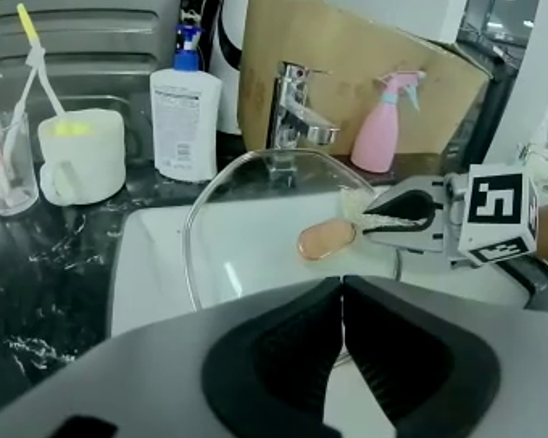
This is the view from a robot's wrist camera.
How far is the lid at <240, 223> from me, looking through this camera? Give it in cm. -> It's about 34.3 centimeters away.
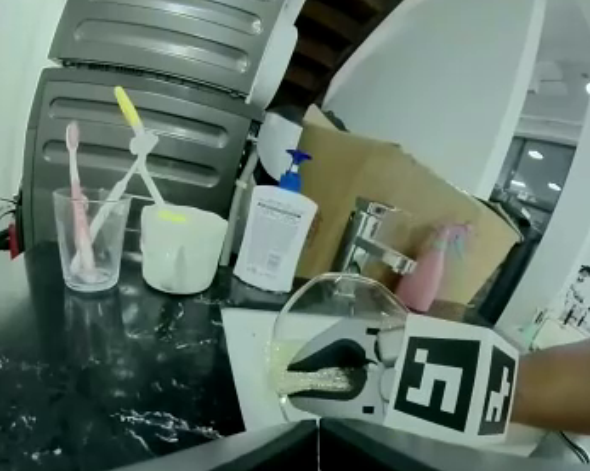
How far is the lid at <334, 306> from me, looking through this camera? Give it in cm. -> It's about 40.7 centimeters away.
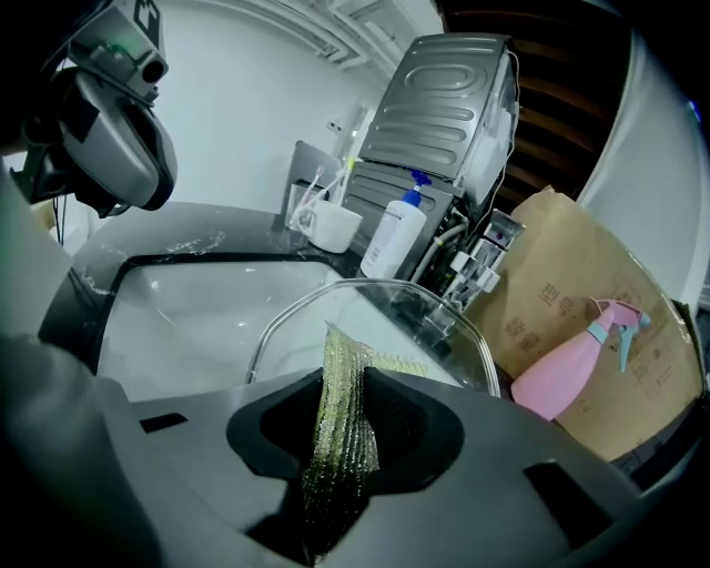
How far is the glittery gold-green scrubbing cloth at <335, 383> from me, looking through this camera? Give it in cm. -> It's about 9.6 centimeters away.
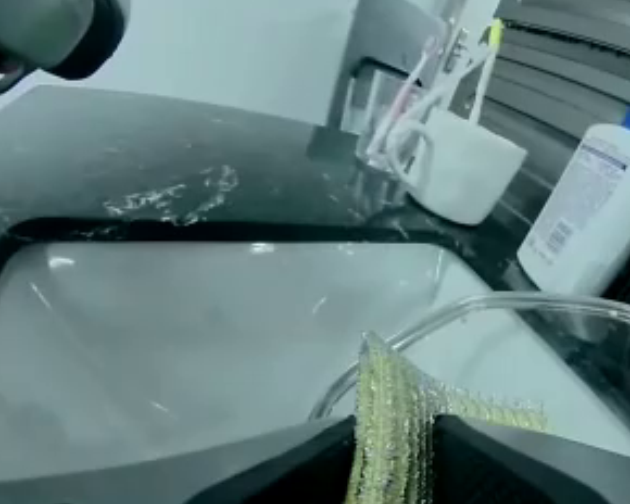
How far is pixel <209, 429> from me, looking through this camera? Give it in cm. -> It's about 18.6 centimeters away.
